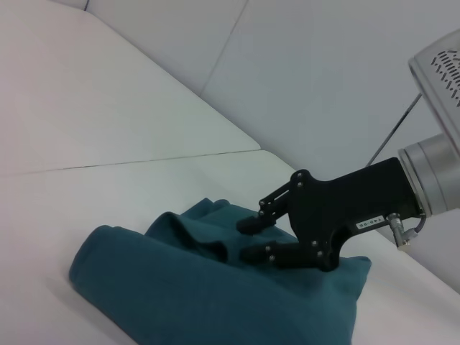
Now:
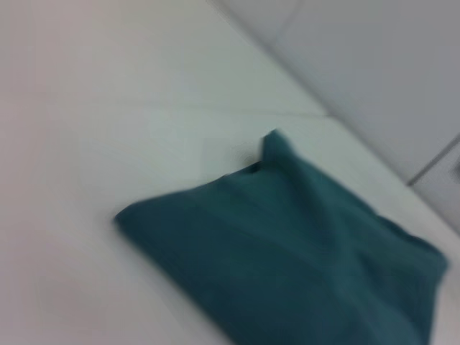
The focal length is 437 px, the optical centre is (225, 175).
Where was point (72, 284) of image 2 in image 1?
out of view
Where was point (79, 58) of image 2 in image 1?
[12, 139]
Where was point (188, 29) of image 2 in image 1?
[116, 91]
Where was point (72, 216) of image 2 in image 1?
[20, 289]
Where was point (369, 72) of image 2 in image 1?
[288, 108]
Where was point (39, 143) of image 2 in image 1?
out of view
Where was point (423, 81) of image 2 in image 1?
[335, 109]
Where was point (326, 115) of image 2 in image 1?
[257, 150]
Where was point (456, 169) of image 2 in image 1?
hidden
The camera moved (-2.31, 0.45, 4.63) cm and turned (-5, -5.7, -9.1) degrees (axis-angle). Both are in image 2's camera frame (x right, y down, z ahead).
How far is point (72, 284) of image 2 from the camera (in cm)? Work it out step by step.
In image 1: out of view, so can't triangulate
Depth by eye ≈ 24.9 cm
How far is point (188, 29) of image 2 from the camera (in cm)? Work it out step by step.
In image 1: (116, 91)
Lens distortion: small
Without the rotation = (116, 91) rotated by (5, 5.7, 9.1) degrees = (177, 40)
Parallax in x = 177 − 188 = -11 px
Pixels from centre = 177 − 225 = -48 px
Depth = (focal length × move right − pixels from centre × move ahead) ÷ parallax = (437 × (-2.31) − (-48) × 4.63) ÷ (-11) = (-1009.47 − (-222.24)) ÷ (-11) = -787.23 ÷ (-11) = 71.6 cm
